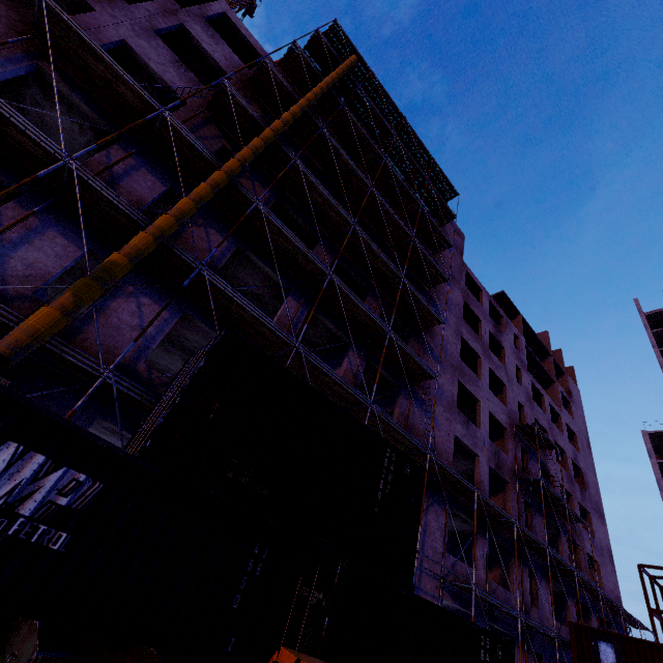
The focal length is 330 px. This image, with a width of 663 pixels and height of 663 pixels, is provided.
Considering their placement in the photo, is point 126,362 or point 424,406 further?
point 424,406

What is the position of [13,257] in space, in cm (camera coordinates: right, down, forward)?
(-815, -190, 851)

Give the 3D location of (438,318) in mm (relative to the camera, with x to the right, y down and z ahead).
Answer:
(6262, -756, 19359)

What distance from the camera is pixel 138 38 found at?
13383 mm

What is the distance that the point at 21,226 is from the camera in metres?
8.82

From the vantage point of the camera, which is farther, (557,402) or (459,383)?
(557,402)

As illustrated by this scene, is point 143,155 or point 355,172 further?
point 355,172

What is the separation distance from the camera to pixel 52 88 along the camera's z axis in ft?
37.7

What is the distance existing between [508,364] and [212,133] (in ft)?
91.7

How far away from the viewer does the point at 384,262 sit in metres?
17.8

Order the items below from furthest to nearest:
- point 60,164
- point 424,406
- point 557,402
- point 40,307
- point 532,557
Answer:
point 557,402, point 532,557, point 424,406, point 60,164, point 40,307

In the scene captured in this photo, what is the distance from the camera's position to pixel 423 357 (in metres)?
20.2

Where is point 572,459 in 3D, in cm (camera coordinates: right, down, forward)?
(2373, 1260, 3266)

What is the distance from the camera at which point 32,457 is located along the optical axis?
3818 mm

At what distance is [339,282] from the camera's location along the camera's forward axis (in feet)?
46.9

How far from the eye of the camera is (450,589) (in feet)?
50.3

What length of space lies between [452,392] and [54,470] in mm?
20583

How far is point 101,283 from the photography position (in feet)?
22.7

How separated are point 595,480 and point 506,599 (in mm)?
25631

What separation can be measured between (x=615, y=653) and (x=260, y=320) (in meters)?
23.2

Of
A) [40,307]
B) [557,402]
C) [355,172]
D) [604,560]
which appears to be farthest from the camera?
[557,402]

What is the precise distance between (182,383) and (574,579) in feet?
99.5

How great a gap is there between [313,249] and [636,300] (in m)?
69.9
